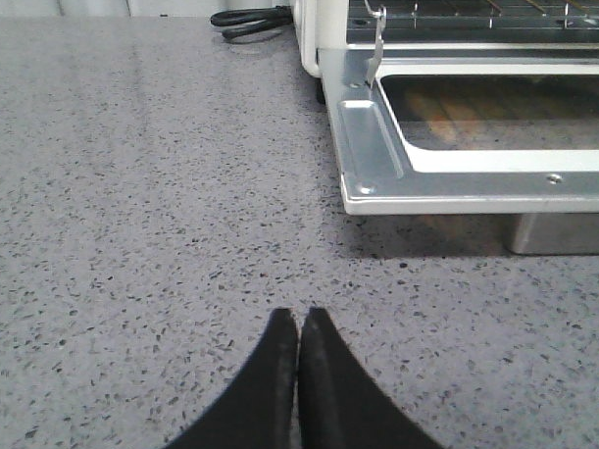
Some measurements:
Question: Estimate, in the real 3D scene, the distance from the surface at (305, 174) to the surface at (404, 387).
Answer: 13.5 centimeters

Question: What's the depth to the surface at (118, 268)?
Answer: 20.3 centimeters

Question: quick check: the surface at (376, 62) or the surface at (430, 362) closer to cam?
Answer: the surface at (430, 362)

